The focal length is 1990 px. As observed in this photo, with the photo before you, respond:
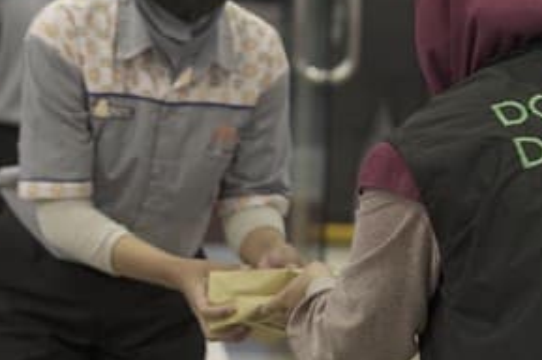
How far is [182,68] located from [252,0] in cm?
421

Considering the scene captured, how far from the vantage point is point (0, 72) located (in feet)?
15.2

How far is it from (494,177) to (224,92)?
105cm

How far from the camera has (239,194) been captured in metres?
3.46

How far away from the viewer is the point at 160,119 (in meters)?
3.26

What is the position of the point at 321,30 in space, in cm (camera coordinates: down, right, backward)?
(-50, 17, -663)

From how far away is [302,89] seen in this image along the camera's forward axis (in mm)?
6891

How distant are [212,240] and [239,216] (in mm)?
3337

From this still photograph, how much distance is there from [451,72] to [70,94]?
0.87 m

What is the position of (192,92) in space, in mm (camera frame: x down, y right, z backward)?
(-143, -129, -3280)

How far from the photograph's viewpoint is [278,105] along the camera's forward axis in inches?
135

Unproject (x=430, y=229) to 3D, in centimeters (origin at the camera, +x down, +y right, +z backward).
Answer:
(6, 19, -242)

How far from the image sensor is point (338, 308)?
2533 millimetres

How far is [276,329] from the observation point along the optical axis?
2979 mm

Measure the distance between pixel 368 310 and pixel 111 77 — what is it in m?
0.90

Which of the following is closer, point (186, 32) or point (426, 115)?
point (426, 115)

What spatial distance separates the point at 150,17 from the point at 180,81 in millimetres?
117

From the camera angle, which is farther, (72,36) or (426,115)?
(72,36)

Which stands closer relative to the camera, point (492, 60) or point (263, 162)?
point (492, 60)

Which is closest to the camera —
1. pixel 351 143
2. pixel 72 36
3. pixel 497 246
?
pixel 497 246

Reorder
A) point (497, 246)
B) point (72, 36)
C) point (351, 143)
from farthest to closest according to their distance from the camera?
point (351, 143)
point (72, 36)
point (497, 246)

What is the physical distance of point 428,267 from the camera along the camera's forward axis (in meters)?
2.45

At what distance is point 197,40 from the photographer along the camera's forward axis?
3.30 m
